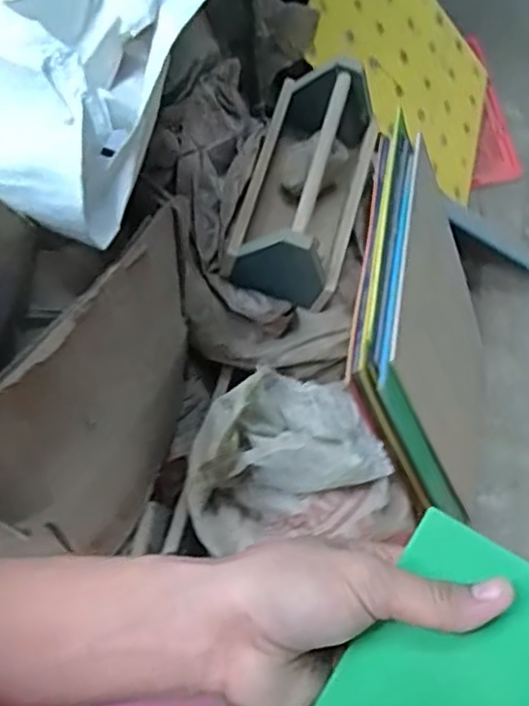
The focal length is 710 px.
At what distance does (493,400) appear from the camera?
149.6 centimetres

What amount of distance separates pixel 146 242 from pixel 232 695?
2.002ft

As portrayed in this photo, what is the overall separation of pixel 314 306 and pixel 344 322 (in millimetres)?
55

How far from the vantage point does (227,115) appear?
1057mm

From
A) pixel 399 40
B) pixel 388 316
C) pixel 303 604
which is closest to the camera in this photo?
pixel 303 604

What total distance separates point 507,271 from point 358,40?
0.61 metres

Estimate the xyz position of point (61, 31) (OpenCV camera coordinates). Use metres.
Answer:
(-0.191, -0.303, 0.687)

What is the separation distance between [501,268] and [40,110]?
4.105 ft

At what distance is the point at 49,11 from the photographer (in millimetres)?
672

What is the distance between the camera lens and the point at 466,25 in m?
1.86

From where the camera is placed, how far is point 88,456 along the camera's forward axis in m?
0.82

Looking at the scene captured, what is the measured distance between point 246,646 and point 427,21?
1.69m

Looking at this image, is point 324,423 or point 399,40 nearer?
point 324,423

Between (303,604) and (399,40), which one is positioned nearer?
(303,604)

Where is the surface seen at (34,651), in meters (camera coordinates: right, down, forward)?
(-0.092, 0.119, 0.282)

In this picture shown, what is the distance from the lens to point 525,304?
1.61 m

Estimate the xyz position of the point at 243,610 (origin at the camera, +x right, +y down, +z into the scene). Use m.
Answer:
(-0.008, 0.097, 0.264)

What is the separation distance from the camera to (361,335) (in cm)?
89.1

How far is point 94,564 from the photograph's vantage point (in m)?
0.30

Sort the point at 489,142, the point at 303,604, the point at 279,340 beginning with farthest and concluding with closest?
the point at 489,142
the point at 279,340
the point at 303,604

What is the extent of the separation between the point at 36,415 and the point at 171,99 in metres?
0.54

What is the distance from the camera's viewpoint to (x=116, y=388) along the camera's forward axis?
33.57 inches
